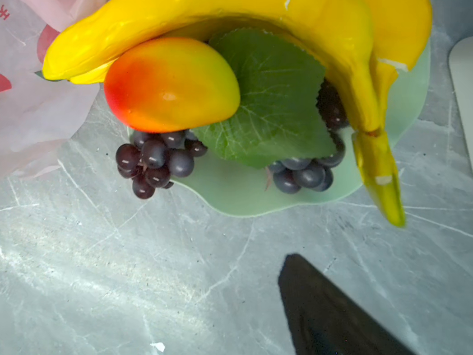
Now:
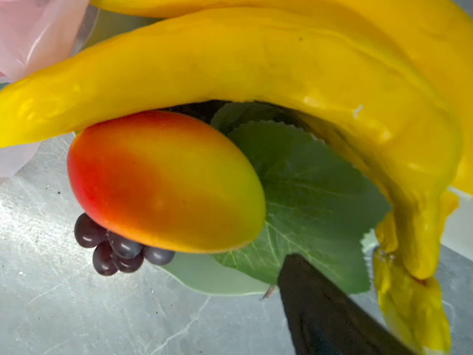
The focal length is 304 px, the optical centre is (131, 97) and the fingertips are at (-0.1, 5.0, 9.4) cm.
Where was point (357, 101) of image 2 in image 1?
out of view
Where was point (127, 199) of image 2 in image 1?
[142, 97]
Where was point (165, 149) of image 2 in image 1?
[161, 52]
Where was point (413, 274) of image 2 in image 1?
[364, 130]
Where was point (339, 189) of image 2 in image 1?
[289, 66]
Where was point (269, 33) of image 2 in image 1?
out of view
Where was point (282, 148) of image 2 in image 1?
[246, 45]
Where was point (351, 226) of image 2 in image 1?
[305, 94]
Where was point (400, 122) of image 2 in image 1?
[318, 5]
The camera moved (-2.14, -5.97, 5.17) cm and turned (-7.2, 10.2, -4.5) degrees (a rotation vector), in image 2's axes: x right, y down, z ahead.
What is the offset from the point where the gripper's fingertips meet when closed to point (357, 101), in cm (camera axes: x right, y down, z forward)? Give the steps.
In image 1: out of view, so can't triangulate
Depth ≈ 9.7 cm
Right of the camera = (x - centre x) × depth / focal length = (357 - 131) × 9.7 / 304 = 7.2 cm
Down from the camera = (y - centre y) × depth / focal length = (101 - 97) × 9.7 / 304 = 0.1 cm
From the fingertips = (right, down, depth) - fingertips = (7.2, 0.1, 9.7) - (-0.1, 5.0, 9.4) = (7.3, -4.9, 0.3) cm
Between the fingers? no
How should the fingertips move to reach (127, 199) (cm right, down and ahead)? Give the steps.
In image 1: (142, 97)
Lens distortion: small
With the camera's turn undone = (142, 97) rotated by (7.2, -10.2, 4.5) degrees = (89, 57)
Shift in y = 57 - 199 = -142 px
Pixels from centre = 57 - 97 = -40 px
Depth = (focal length × move down - pixels from centre × move ahead) / shift = (304 × (-5.97) - (-40) × 5.17) / (-142) = (-1814.88 - (-206.8)) / (-142) = -1608.08 / (-142) = 11.3 cm
Right of the camera ≈ -0.1 cm
Down from the camera ≈ 3.6 cm
From the fingertips = (right, down, depth) - fingertips = (-0.1, 3.6, 11.3) - (-0.1, 5.0, 9.4) = (0.0, -1.4, 1.9) cm
Between the fingers? no
